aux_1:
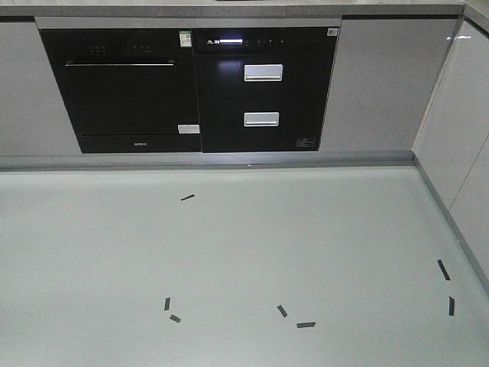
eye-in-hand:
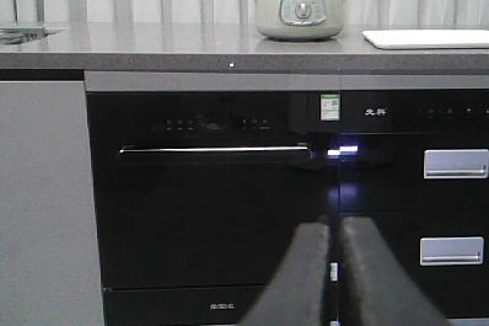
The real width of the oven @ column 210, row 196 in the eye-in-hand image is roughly 1.9 ft.
